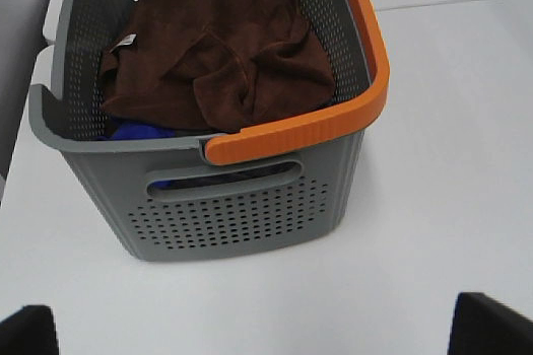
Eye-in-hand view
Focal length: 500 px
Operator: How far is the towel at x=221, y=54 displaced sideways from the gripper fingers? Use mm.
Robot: left: 22 mm
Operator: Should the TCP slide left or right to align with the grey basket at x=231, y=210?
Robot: left
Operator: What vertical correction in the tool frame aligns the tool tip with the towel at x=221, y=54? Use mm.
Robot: up: 33 mm
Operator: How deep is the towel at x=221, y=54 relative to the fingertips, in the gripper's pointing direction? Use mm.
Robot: 426 mm
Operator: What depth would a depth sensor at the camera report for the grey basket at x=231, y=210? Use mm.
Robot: 419 mm
